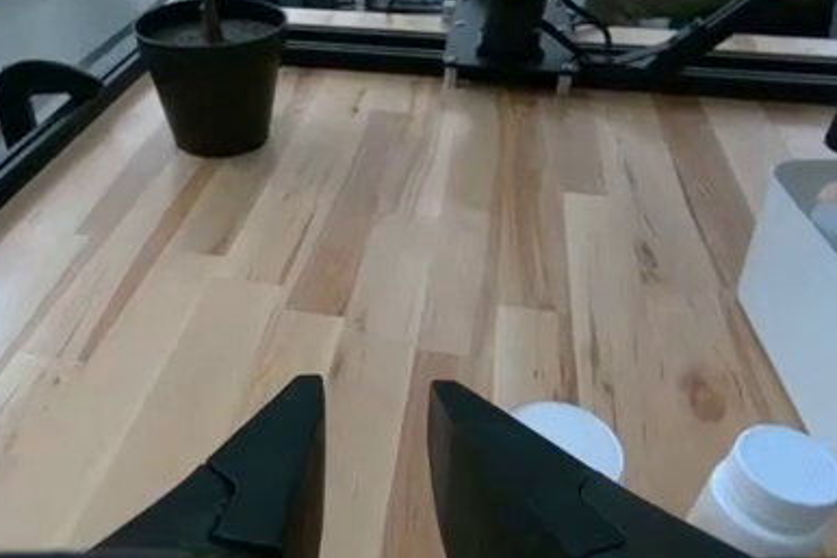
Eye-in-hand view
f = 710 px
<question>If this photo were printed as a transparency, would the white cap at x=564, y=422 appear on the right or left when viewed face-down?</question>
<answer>left</answer>
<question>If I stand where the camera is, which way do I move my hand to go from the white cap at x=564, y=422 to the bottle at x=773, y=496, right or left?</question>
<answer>right</answer>
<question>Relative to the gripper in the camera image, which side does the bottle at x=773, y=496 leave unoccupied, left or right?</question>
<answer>left</answer>
